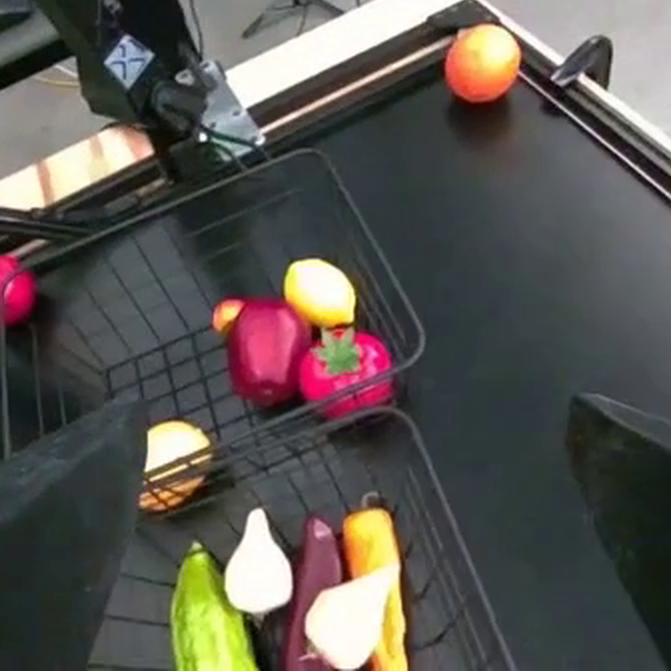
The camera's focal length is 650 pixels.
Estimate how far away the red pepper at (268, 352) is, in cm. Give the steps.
True size ≈ 8.3 cm
Edges: (268, 300), (268, 404)
Size in the image = 404 - 300 = 104 px
Distance = focal length · true size / size in the image = 650 · 8.3 / 104 = 51.9 cm
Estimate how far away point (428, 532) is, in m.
0.463
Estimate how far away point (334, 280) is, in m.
0.548
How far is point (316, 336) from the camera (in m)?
0.553
